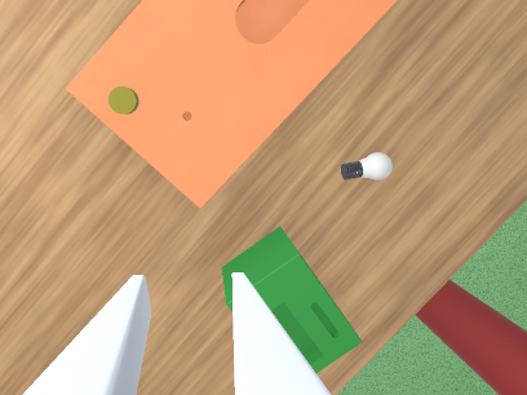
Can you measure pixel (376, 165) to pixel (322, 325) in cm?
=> 11
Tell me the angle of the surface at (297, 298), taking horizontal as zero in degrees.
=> 0
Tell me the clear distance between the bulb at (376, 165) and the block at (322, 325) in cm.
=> 6
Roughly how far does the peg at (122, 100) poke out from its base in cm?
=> 1
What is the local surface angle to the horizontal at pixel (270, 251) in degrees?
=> 90
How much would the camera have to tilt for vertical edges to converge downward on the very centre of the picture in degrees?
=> 15
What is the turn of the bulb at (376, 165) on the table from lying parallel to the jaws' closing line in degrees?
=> 8
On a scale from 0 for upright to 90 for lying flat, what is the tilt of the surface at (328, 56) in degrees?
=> 90
